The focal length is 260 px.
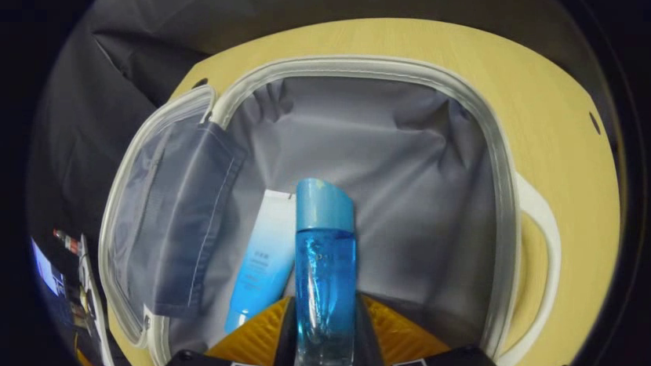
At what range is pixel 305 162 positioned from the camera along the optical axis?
21.5 centimetres

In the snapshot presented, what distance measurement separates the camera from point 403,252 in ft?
0.526

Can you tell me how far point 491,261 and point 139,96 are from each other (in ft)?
2.015

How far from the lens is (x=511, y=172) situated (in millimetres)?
108

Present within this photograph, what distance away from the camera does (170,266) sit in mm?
138

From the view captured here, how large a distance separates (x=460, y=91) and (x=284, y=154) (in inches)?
6.28

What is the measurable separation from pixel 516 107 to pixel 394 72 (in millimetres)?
166

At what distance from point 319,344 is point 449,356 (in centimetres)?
7.6

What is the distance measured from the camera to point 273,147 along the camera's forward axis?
8.92 inches

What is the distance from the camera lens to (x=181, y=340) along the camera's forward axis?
0.126 metres

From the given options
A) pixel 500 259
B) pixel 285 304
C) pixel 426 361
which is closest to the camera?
pixel 426 361

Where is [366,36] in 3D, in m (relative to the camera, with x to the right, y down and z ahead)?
(0.066, -0.270, 0.332)

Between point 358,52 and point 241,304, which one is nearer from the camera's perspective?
point 241,304

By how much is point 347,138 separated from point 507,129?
6.59 inches

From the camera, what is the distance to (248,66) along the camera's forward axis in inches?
15.16

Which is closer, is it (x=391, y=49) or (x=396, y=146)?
(x=396, y=146)

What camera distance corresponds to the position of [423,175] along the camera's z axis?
0.584ft

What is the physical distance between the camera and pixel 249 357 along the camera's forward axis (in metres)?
0.076

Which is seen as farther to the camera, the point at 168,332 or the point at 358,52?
the point at 358,52

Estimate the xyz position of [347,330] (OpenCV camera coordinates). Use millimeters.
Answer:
(12, 95, 118)

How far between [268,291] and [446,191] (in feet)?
0.489

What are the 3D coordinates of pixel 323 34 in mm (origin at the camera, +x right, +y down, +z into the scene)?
(-3, -299, 367)

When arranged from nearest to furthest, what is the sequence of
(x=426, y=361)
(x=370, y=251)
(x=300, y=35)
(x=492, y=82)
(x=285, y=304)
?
(x=426, y=361)
(x=285, y=304)
(x=370, y=251)
(x=492, y=82)
(x=300, y=35)
